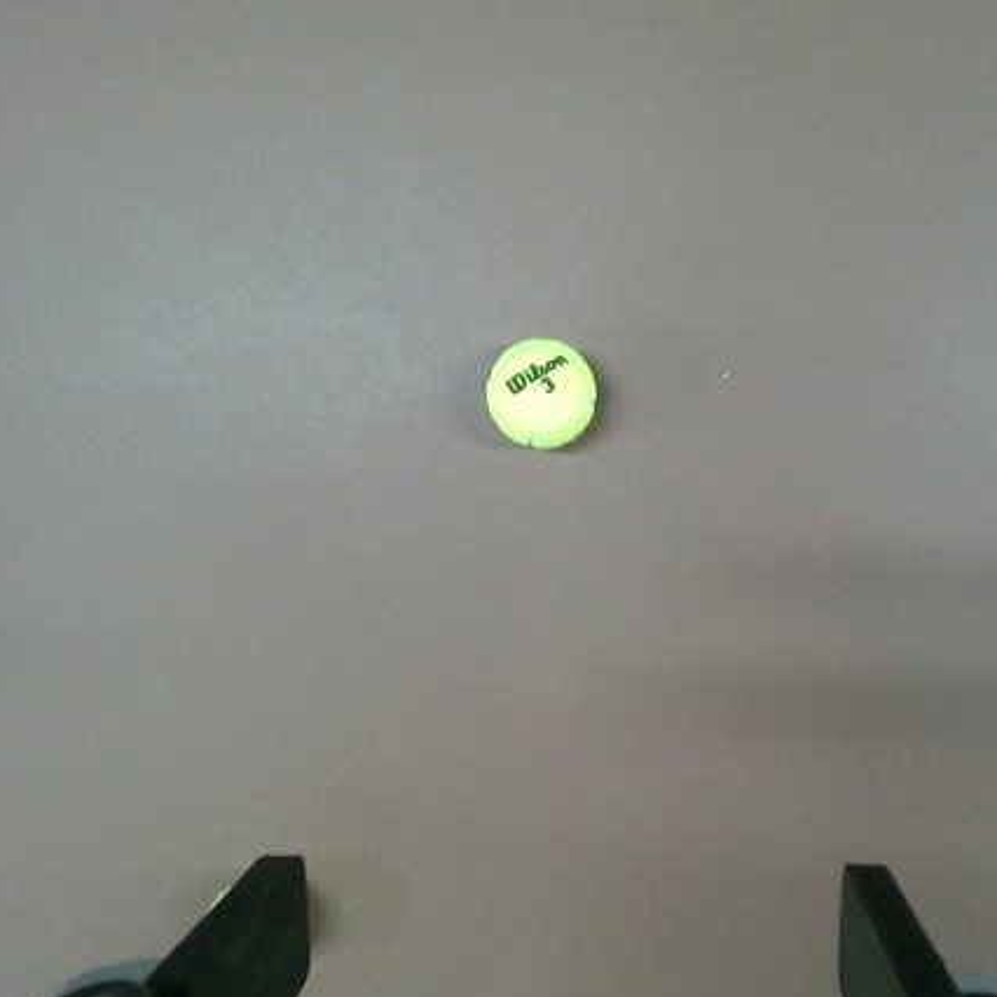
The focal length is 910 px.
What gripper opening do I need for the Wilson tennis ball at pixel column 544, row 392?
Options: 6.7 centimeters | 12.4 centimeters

6.7 centimeters

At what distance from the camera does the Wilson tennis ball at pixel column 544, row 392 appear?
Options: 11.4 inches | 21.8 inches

21.8 inches

